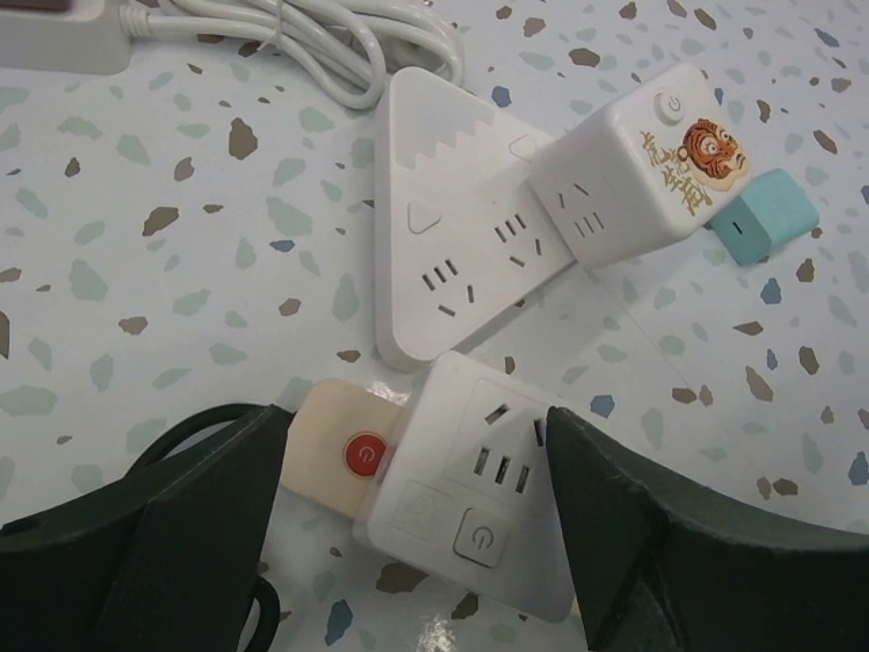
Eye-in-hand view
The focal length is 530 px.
- Would the white cube socket need a longer hook than the white triangular strip to pull it in to the camera?
= no
- If someone wants the gripper to back off from the small teal block seen at 762,226, which way, left or right, should they move it in the camera's view?
= left
- From the camera, which is not to the left of the other, the tiger-marked white cube seen at 638,163 or the white cube socket?
= the tiger-marked white cube
- Which way would a fan aimed from the small teal block seen at 762,226 at the white triangular strip push the air, left or right as seen by the camera?
= left
- Moving straight from the camera at a steady speed, which of the small teal block seen at 762,226 or the white cube socket would be reached later?
= the small teal block
- After rotating the image 180 degrees, would the white cube socket be shown lower than the white triangular strip?
= no
